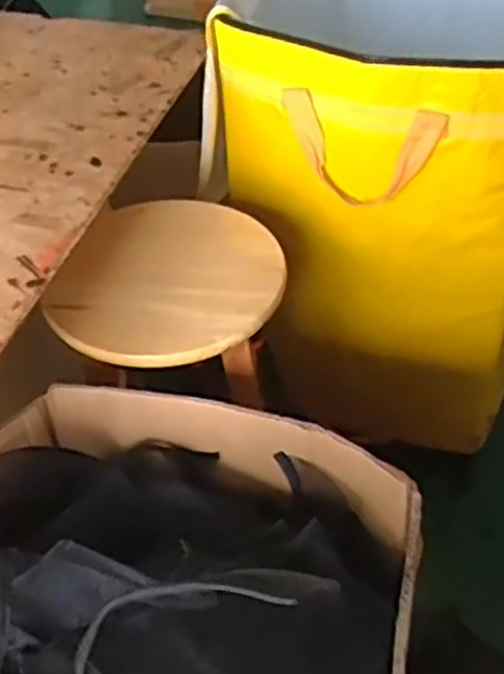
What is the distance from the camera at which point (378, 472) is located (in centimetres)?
70.9

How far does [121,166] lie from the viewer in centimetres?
84.3

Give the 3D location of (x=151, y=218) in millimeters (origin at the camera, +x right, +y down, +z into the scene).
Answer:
(-130, -153, 1011)

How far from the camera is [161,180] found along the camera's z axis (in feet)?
3.80

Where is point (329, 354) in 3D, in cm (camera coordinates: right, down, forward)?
(12.7, 2.8, 127.4)

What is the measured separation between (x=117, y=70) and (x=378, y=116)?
1.121 feet

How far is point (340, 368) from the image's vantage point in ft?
4.23

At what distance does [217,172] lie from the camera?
45.20 inches

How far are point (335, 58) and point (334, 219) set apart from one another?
226 mm

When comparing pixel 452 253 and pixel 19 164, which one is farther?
pixel 452 253

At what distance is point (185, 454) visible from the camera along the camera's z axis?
81.6 cm

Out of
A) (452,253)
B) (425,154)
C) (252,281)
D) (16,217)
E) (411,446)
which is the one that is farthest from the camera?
(411,446)

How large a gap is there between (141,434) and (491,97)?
548mm

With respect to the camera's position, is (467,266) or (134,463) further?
(467,266)

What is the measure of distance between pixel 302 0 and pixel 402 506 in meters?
1.23

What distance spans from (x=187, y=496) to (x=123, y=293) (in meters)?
0.29

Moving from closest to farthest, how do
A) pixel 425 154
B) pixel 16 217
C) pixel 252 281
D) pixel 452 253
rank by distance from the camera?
pixel 16 217 → pixel 252 281 → pixel 425 154 → pixel 452 253

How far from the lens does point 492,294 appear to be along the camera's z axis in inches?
43.76

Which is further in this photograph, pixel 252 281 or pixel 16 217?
pixel 252 281

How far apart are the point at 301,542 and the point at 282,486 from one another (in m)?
0.15

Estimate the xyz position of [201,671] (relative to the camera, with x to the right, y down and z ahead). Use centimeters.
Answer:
(-3.6, 24.2, 56.7)

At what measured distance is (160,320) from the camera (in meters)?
0.87

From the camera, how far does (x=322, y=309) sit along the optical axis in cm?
121.5
